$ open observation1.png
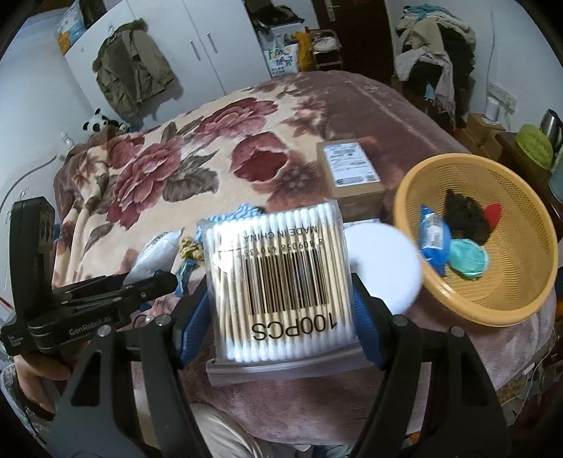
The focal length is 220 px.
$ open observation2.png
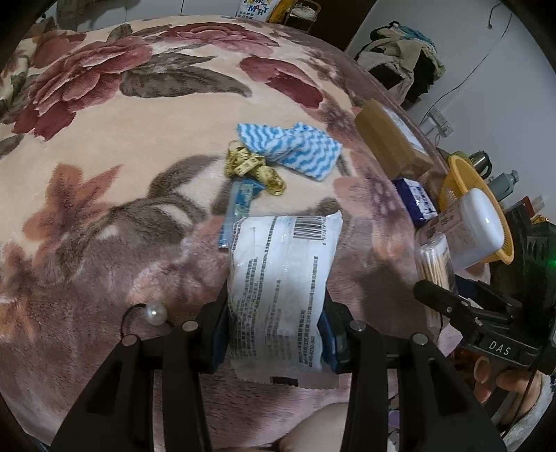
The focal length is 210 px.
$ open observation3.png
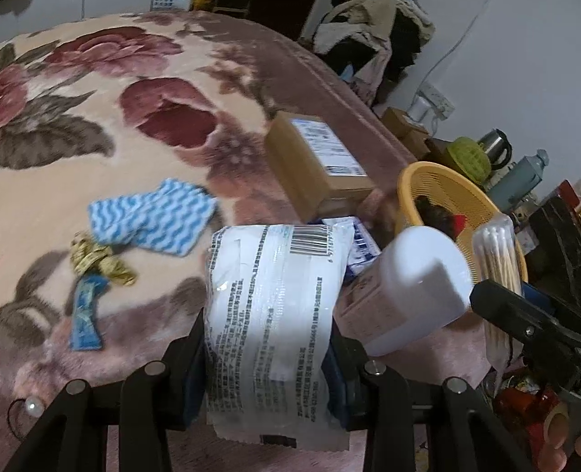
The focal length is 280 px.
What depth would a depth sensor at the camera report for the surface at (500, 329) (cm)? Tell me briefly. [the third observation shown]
10.8 cm, roughly.
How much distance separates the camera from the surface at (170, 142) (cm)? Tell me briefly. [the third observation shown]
37.2 cm or so.
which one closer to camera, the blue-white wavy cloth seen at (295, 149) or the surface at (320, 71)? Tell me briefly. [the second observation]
The blue-white wavy cloth seen at (295, 149) is closest.
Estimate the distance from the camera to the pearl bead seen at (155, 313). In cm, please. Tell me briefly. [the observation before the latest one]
16.4 cm, roughly.
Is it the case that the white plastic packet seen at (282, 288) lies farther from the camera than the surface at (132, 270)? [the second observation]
No
